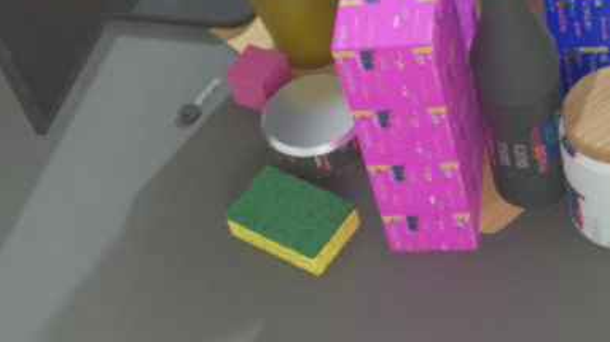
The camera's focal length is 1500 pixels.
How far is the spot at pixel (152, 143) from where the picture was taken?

1233 mm

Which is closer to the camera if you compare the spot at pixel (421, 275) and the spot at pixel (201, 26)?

the spot at pixel (421, 275)

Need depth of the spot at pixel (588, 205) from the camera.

1037 mm

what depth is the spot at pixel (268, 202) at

1131 mm

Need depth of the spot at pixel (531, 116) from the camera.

1026 mm

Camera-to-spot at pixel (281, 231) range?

1111 mm

